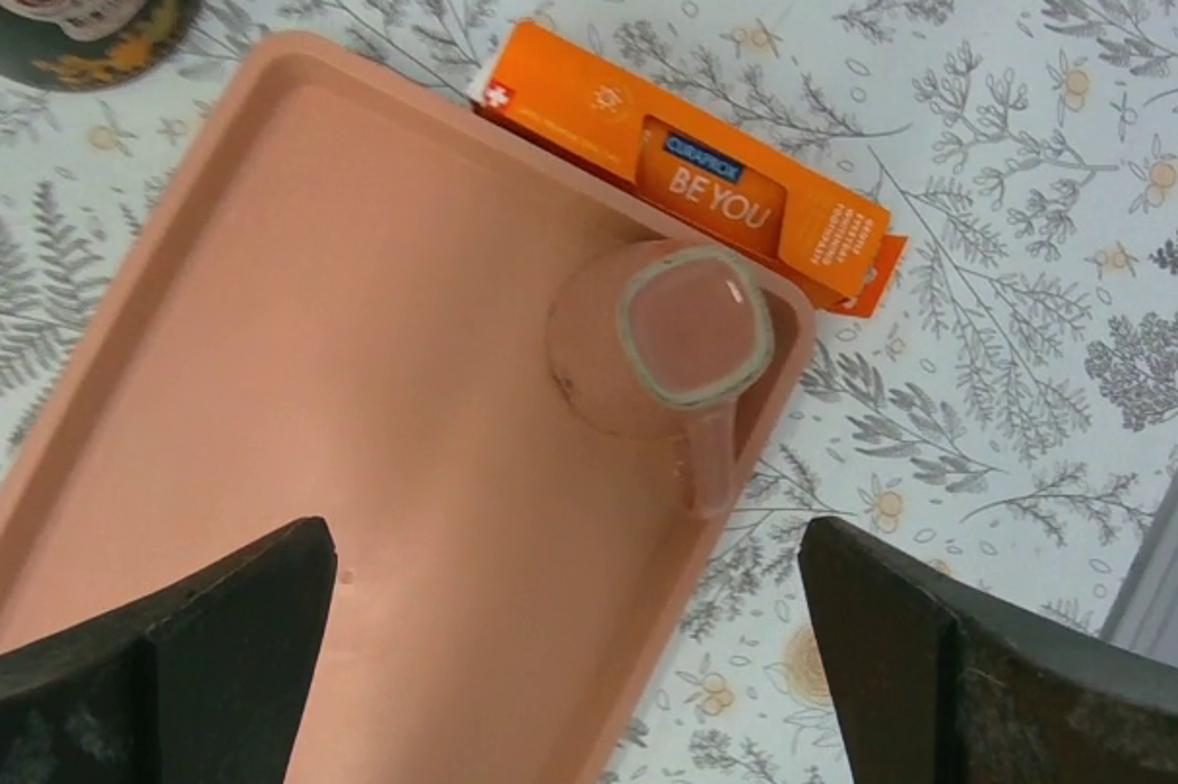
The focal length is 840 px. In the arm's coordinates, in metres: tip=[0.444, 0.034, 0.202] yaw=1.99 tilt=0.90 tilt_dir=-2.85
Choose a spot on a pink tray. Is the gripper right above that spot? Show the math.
Pink tray: at (307, 377)
Where the gripper would land: (504, 486)
Gap right in the image ≈ -0.073 m
Gap up in the image ≈ 0.042 m
Image right, in the arm's axes = (cos(yaw), sin(yaw)) = (cos(1.99), sin(1.99)) = (-0.407, 0.913)
Image up, in the arm's axes = (-sin(yaw), cos(yaw)) = (-0.913, -0.407)
Move = gap right × image right + gap up × image up = -0.073 × (-0.407, 0.913) + 0.042 × (-0.913, -0.407) = (-0.009, -0.084) m
Target = tip + move = (0.444, 0.034) + (-0.009, -0.084) = (0.435, -0.050) m
Length of the move = √((-0.009)² + (-0.084)²) = 0.084 m
Lined up (within 0.02 m)? 0.084 ≥ 0.02, so no
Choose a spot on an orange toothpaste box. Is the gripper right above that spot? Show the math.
Orange toothpaste box: at (554, 92)
Where the gripper would land: (504, 486)
Gap right in the image ≈ 0.017 m
Gap up in the image ≈ 0.141 m
Image right, in the arm's axes = (cos(yaw), sin(yaw)) = (cos(1.99), sin(1.99)) = (-0.407, 0.913)
Image up, in the arm's axes = (-sin(yaw), cos(yaw)) = (-0.913, -0.407)
Move = gap right × image right + gap up × image up = 0.017 × (-0.407, 0.913) + 0.141 × (-0.913, -0.407) = (-0.136, -0.042) m
Target = tip + move = (0.444, 0.034) + (-0.136, -0.042) = (0.308, -0.008) m
Length of the move = √((-0.136)² + (-0.042)²) = 0.142 m
Lined up (within 0.02 m)? 0.142 ≥ 0.02, so no
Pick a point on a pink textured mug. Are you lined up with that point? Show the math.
Pink textured mug: at (656, 328)
Where the gripper would land: (504, 486)
Gap right in the image ≈ 0.037 m
Gap up in the image ≈ 0.048 m
Image right, in the arm's axes = (cos(yaw), sin(yaw)) = (cos(1.99), sin(1.99)) = (-0.407, 0.913)
Image up, in the arm's axes = (-sin(yaw), cos(yaw)) = (-0.913, -0.407)
Move = gap right × image right + gap up × image up = 0.037 × (-0.407, 0.913) + 0.048 × (-0.913, -0.407) = (-0.059, 0.014) m
Target = tip + move = (0.444, 0.034) + (-0.059, 0.014) = (0.385, 0.048) m
Length of the move = √((-0.059)² + 0.014²) = 0.061 m
Lined up (within 0.02 m)? 0.061 ≥ 0.02, so no
